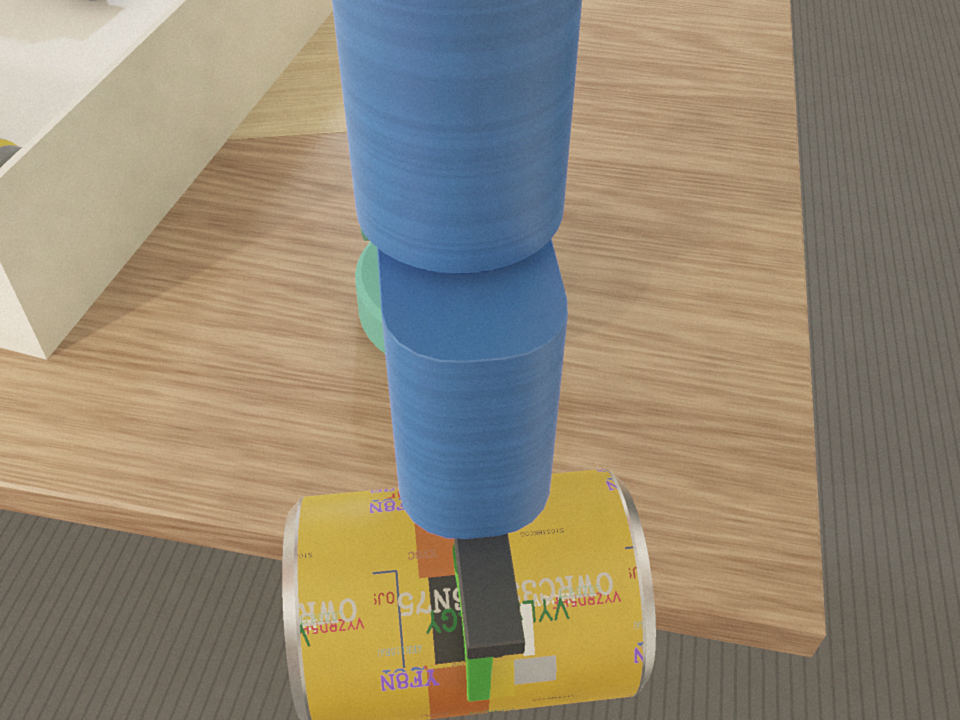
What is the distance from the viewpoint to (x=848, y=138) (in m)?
1.921

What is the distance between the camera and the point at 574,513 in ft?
0.961

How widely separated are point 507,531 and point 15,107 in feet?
2.273

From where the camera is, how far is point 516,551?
11.20 inches

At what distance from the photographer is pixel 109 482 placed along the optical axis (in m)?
0.521

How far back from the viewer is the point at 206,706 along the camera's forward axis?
1128 mm

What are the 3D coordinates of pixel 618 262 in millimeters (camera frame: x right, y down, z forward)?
(94, -66, 648)

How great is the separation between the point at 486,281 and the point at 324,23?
736 millimetres

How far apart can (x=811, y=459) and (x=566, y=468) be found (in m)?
0.140

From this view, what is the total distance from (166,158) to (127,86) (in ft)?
0.229

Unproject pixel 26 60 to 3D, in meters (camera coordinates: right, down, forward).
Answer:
(-0.378, -0.250, 0.793)

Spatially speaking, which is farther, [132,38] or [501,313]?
[132,38]

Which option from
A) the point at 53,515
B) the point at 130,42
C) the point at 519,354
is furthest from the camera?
the point at 130,42

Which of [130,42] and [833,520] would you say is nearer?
[130,42]

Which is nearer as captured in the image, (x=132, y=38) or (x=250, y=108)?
(x=250, y=108)

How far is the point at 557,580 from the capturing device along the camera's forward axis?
281 mm

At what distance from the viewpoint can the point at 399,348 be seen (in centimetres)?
17.4

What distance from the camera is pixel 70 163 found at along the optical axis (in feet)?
1.828

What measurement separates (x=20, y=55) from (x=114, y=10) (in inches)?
3.82

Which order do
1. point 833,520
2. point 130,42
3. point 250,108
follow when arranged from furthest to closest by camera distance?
1. point 833,520
2. point 130,42
3. point 250,108

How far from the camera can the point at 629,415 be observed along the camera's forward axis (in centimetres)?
56.0

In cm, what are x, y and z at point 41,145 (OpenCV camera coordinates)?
(-24.4, -11.9, 52.9)
